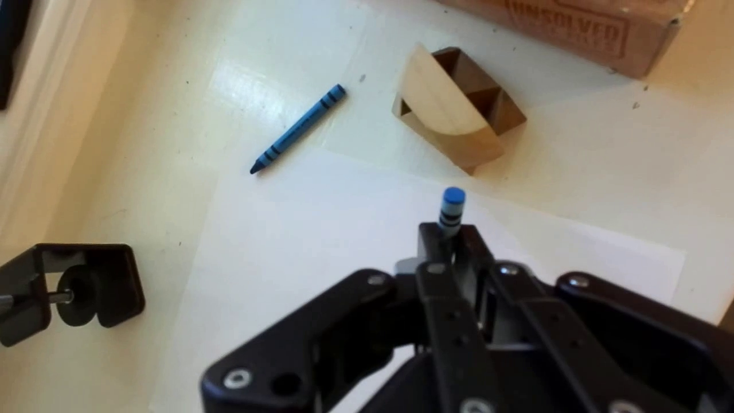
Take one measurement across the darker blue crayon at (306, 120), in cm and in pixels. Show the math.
Real size ~ 8.5 cm
Edge pixels: (251, 173), (342, 87)
Apparent size = sqrt((342 - 251)**2 + (173 - 87)**2) = 125 px
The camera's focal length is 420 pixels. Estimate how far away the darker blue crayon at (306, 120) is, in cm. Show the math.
Distance from the camera = focal length * real size / apparent size = 420 * 8.5 / 125 = 28.6 cm
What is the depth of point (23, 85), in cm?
28.7
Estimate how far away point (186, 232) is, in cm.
31.2
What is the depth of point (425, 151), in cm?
24.6
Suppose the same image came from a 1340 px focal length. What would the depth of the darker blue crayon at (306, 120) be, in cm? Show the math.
Distance from the camera = focal length * real size / apparent size = 1340 * 8.5 / 125 = 91.1 cm
